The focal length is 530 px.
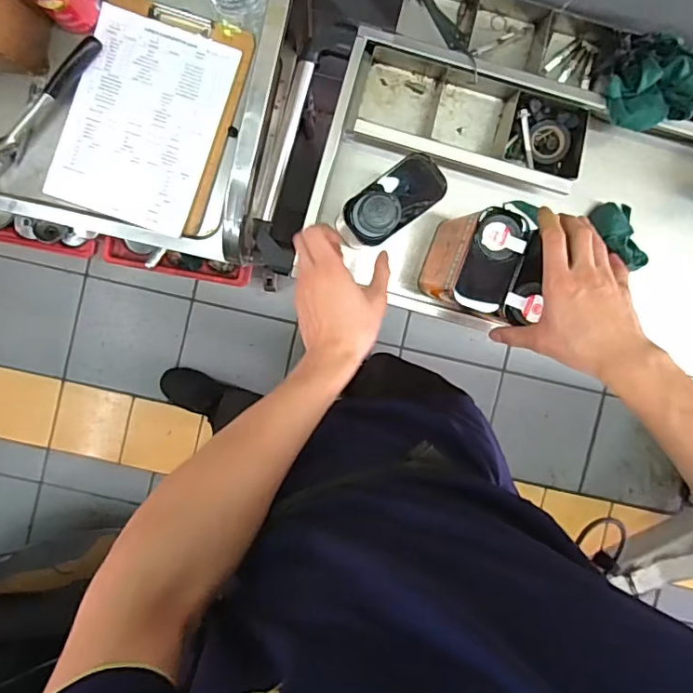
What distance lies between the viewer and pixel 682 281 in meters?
0.837

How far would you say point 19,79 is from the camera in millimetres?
749

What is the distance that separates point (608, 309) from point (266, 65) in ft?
1.532

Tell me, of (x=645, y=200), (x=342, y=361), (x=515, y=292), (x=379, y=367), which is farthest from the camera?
(x=379, y=367)

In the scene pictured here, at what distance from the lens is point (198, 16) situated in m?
0.732

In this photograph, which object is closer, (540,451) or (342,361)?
(342,361)

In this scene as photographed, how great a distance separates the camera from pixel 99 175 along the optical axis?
29.74 inches

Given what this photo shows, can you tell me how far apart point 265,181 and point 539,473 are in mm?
1330

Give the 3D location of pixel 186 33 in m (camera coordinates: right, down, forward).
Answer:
(-0.235, -0.460, 0.727)

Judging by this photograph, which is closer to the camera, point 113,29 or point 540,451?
point 113,29

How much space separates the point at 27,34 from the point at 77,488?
127.7 centimetres

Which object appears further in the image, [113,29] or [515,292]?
[113,29]

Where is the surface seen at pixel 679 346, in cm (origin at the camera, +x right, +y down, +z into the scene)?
(52.0, -0.7, 86.2)

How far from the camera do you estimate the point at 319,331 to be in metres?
0.548

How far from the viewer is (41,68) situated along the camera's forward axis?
0.726 m

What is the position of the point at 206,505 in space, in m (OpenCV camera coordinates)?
(-0.105, 0.115, 0.408)

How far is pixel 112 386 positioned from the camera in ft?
5.098

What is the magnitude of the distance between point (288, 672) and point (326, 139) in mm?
614

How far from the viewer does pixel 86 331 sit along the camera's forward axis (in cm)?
153.6

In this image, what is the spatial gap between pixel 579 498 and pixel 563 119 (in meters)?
1.298

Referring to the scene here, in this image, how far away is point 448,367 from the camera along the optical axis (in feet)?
5.309

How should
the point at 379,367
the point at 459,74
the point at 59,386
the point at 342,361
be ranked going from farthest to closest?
the point at 59,386 > the point at 379,367 > the point at 459,74 > the point at 342,361

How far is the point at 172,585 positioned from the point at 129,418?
130.0 cm
